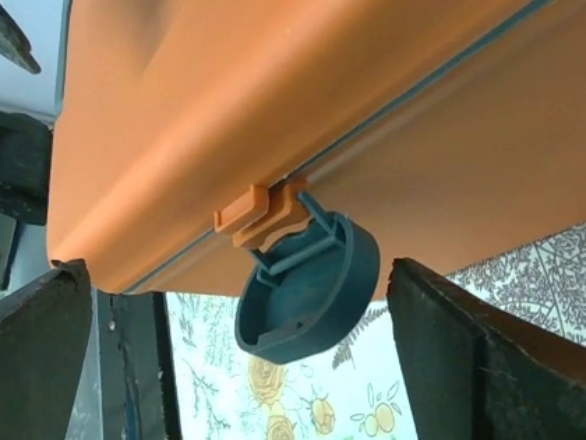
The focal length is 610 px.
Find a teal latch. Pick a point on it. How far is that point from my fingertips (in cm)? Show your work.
Where the fingertips would meet: pixel (239, 268), depth ≈ 14.9 cm
Teal latch: pixel (304, 278), depth ≈ 15.7 cm
Ahead = object depth - fingertip depth = 15.7 - 14.9 = 0.8 cm
Right of the fingertips ≈ 1.7 cm
Down from the fingertips ≈ 0.4 cm
Distance = √(ahead² + right² + down²) = √(0.8² + 1.7² + 0.4²) = 1.9 cm
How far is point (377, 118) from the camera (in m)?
0.13
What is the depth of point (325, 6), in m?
0.10
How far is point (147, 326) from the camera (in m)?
0.51
